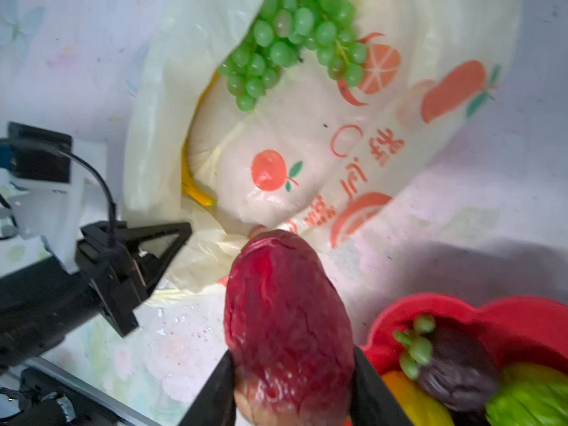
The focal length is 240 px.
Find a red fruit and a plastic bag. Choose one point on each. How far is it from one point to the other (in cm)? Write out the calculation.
Red fruit: pixel (288, 324), depth ≈ 7.7 cm
Plastic bag: pixel (337, 144), depth ≈ 25.1 cm
Difference across the image ≈ 11.7 cm
Depth difference = 25.1 − 7.7 = 17.4 cm
Total distance = √(difference across the image² + depth difference²) = √(11.7² + 17.4²) = 21.0 cm
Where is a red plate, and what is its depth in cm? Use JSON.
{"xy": [524, 329], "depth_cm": 19.2}
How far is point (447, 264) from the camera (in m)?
0.228
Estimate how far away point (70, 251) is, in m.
0.170
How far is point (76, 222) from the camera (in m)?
0.168
